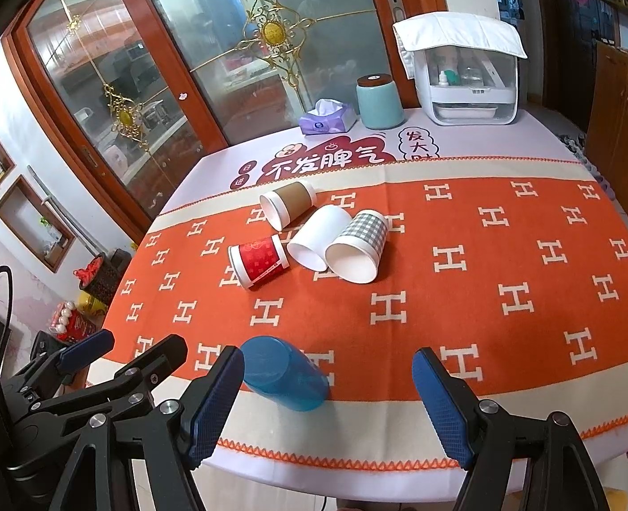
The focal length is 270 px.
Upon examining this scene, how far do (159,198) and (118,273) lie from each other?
1.767 ft

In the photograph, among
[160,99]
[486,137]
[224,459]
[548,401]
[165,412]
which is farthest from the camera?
[160,99]

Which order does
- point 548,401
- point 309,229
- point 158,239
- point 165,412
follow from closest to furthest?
point 165,412, point 548,401, point 309,229, point 158,239

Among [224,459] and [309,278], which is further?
[309,278]

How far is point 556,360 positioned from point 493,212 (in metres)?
0.26

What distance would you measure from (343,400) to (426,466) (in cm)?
12.3

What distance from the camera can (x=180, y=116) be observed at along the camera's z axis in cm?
183.8

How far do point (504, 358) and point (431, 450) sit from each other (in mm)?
135

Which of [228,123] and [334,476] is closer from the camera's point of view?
[334,476]

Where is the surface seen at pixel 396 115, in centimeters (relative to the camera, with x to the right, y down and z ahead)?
(20.7, -36.9, 62.1)

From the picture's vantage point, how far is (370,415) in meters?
0.26

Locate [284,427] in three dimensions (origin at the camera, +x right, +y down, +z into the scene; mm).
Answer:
(-37, 202, 277)

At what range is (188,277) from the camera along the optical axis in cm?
50.6

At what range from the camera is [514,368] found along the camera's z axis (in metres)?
0.23

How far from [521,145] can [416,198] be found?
0.35 metres

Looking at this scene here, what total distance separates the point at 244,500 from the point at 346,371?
103.7 cm

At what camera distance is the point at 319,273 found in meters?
0.41

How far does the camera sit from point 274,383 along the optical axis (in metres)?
0.22

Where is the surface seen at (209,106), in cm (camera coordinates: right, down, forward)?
(-36.7, -53.0, 80.9)

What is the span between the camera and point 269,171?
668 mm

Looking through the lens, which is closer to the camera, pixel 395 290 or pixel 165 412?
pixel 165 412

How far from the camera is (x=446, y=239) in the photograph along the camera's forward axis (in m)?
0.37

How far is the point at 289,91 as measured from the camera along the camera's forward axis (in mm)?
772
